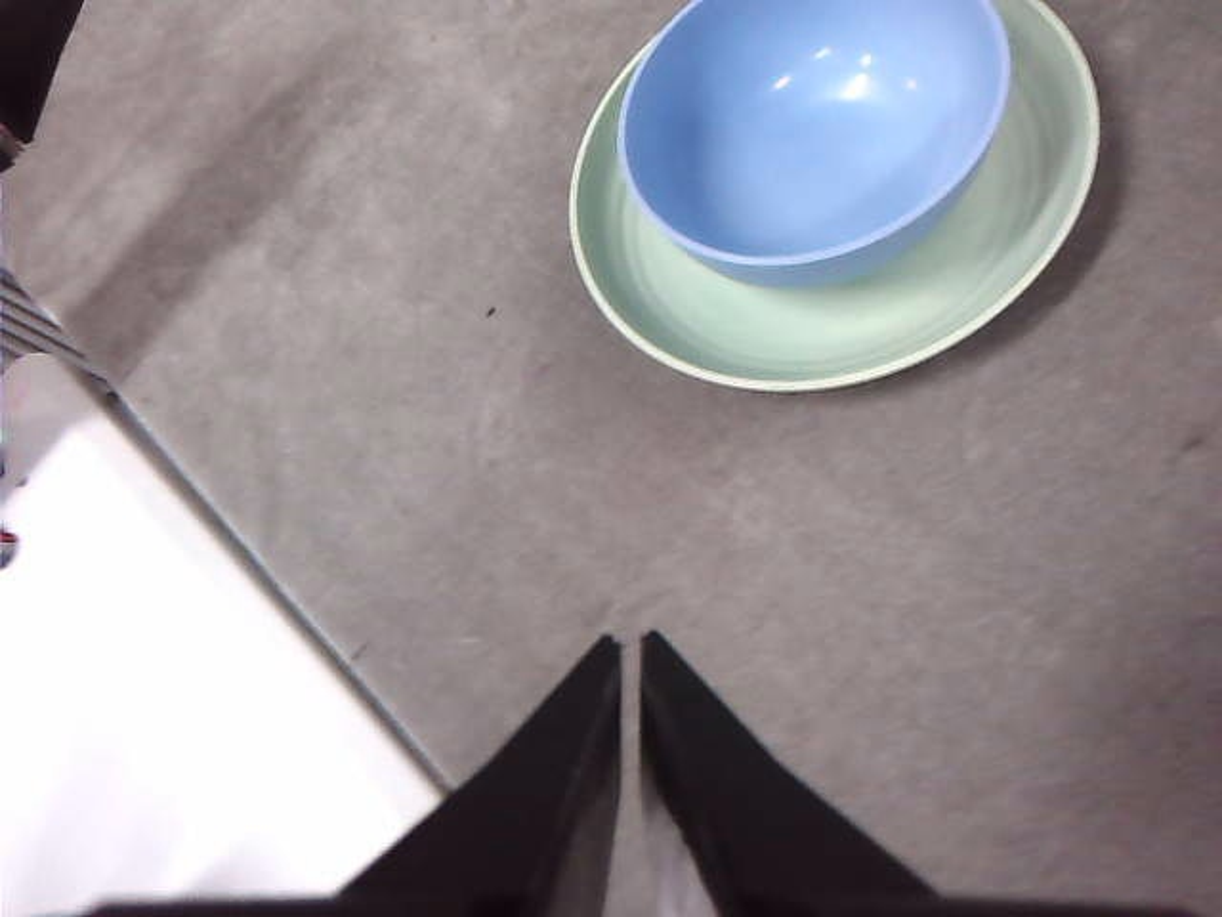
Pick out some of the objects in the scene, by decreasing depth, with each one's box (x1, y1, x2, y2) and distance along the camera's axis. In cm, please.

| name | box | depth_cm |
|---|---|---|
| blue bowl | [619, 0, 1010, 287] | 36.5 |
| light green plate | [569, 0, 1100, 392] | 31.3 |

